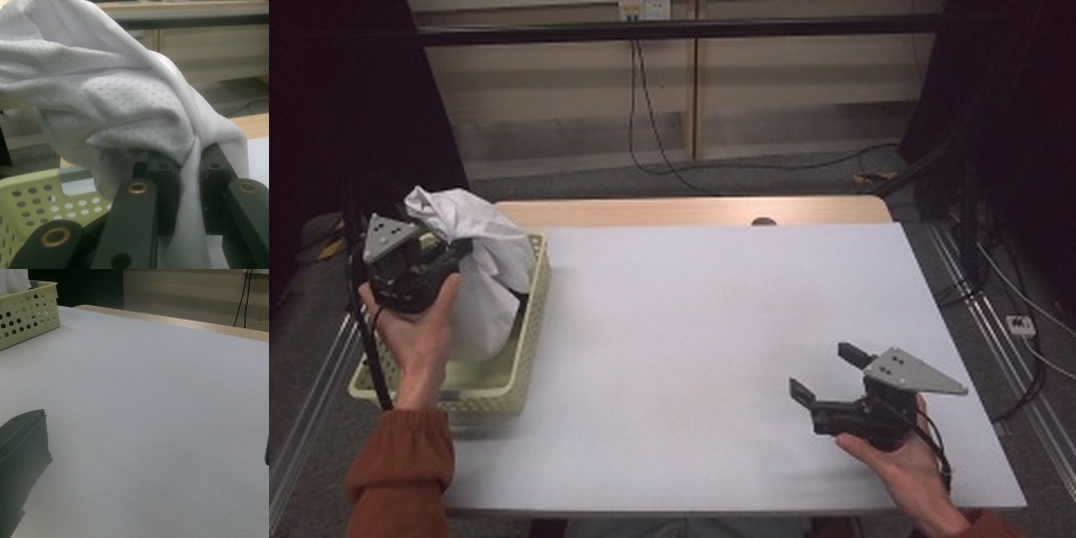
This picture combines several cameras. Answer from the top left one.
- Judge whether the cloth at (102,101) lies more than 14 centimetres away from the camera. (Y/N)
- N.
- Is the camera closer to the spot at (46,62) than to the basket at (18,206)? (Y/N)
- Y.
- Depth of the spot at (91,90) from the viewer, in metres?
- 0.092 metres.
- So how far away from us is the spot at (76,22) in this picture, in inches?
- 3.6 inches.
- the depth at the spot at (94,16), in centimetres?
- 8.9 centimetres.
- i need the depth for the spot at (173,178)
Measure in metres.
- 0.080 metres.
